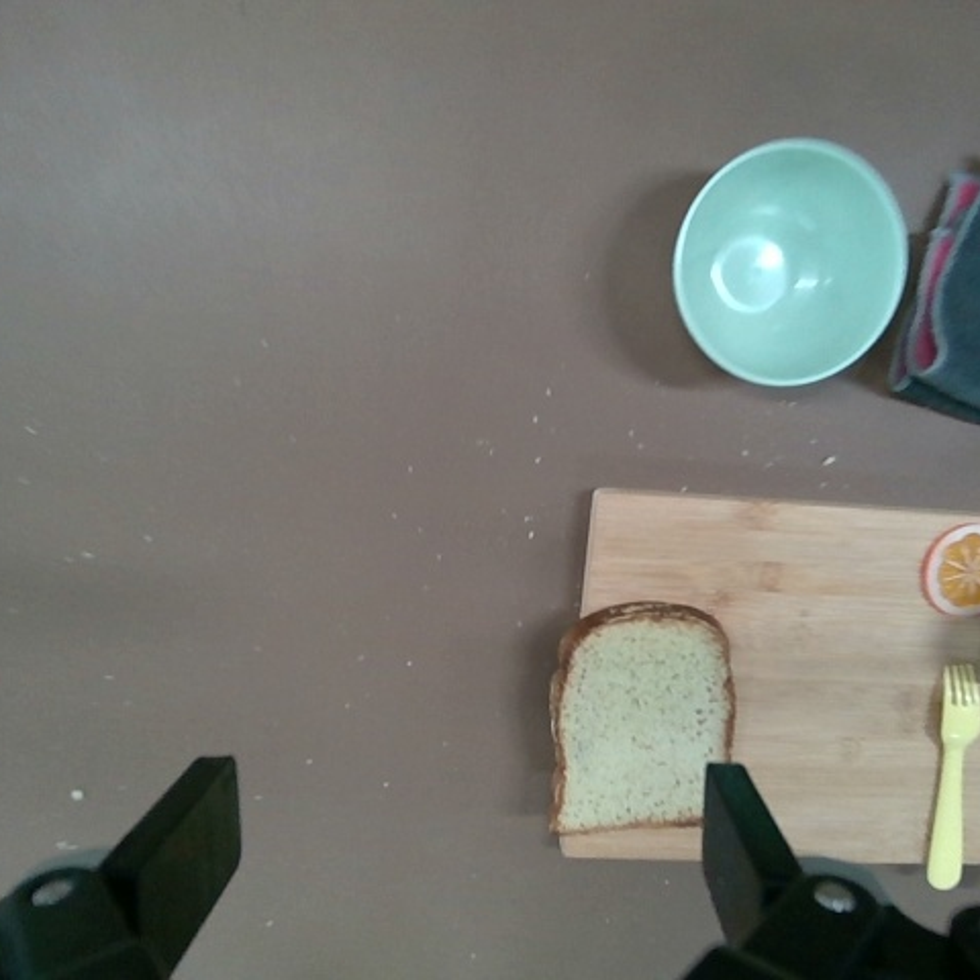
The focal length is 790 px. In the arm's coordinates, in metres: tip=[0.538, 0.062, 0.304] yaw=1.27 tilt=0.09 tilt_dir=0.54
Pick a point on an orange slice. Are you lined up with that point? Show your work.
Orange slice: at (970, 560)
Spot straight below the gripper: (473, 506)
Error right in the image ≈ 0.298 m
Error up in the image ≈ -0.039 m
Image right, in the arm's axes = (cos(yaw), sin(yaw)) = (cos(1.27), sin(1.27)) = (0.296, 0.955)
Image up, in the arm's axes = (-sin(yaw), cos(yaw)) = (-0.955, 0.296)
Move = error right * image right + error up * image up = 0.298 * (0.296, 0.955) + (-0.039) * (-0.955, 0.296) = (0.125, 0.273) m
New position = tip + move = (0.538, 0.062) + (0.125, 0.273) = (0.663, 0.335) m
Length of the move = sqrt(0.125^2 + 0.273^2) = 0.300 m
Lined up (within 0.02 m)? 0.300 >= 0.02, so no
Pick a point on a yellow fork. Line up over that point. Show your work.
Yellow fork: at (962, 705)
Spot straight below the gripper: (473, 506)
Error right in the image ≈ 0.299 m
Error up in the image ≈ -0.130 m
Image right, in the arm's axes = (cos(yaw), sin(yaw)) = (cos(1.27), sin(1.27)) = (0.296, 0.955)
Image up, in the arm's axes = (-sin(yaw), cos(yaw)) = (-0.955, 0.296)
Move = error right * image right + error up * image up = 0.299 * (0.296, 0.955) + (-0.130) * (-0.955, 0.296) = (0.213, 0.247) m
New position = tip + move = (0.538, 0.062) + (0.213, 0.247) = (0.751, 0.309) m
Length of the move = sqrt(0.213^2 + 0.247^2) = 0.326 m
Lined up before moving (within 0.02 m)? 0.326 >= 0.02, so no
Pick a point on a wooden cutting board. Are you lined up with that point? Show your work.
Wooden cutting board: at (840, 642)
Spot straight below the gripper: (473, 506)
Error right in the image ≈ 0.222 m
Error up in the image ≈ -0.089 m
Image right, in the arm's axes = (cos(yaw), sin(yaw)) = (cos(1.27), sin(1.27)) = (0.296, 0.955)
Image up, in the arm's axes = (-sin(yaw), cos(yaw)) = (-0.955, 0.296)
Move = error right * image right + error up * image up = 0.222 * (0.296, 0.955) + (-0.089) * (-0.955, 0.296) = (0.151, 0.186) m
New position = tip + move = (0.538, 0.062) + (0.151, 0.186) = (0.689, 0.248) m
Length of the move = sqrt(0.151^2 + 0.186^2) = 0.240 m
Lined up (within 0.02 m)? 0.240 >= 0.02, so no
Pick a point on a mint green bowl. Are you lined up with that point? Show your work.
Mint green bowl: at (791, 250)
Spot straight below the gripper: (473, 506)
Error right in the image ≈ 0.177 m
Error up in the image ≈ 0.141 m
Image right, in the arm's axes = (cos(yaw), sin(yaw)) = (cos(1.27), sin(1.27)) = (0.296, 0.955)
Image up, in the arm's axes = (-sin(yaw), cos(yaw)) = (-0.955, 0.296)
Move = error right * image right + error up * image up = 0.177 * (0.296, 0.955) + 0.141 * (-0.955, 0.296) = (-0.082, 0.211) m
New position = tip + move = (0.538, 0.062) + (-0.082, 0.211) = (0.456, 0.273) m
Length of the move = sqrt((-0.082)^2 + 0.211^2) = 0.226 m
Lined up (within 0.02 m)? 0.226 >= 0.02, so no
